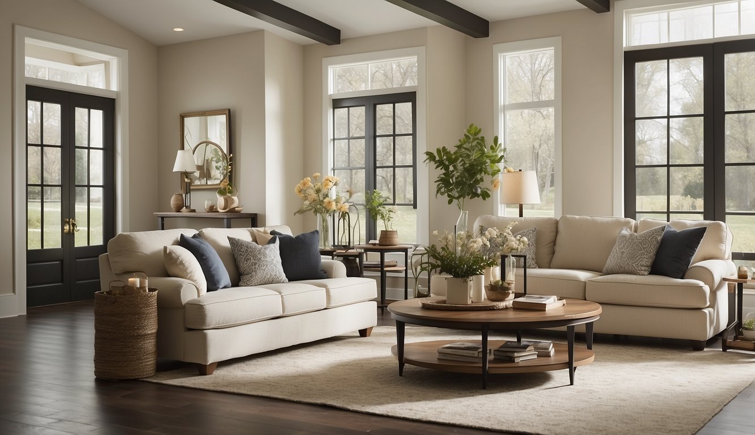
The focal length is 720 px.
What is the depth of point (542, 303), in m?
4.26
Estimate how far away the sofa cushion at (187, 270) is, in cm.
450.0
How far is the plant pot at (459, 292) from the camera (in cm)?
433.6
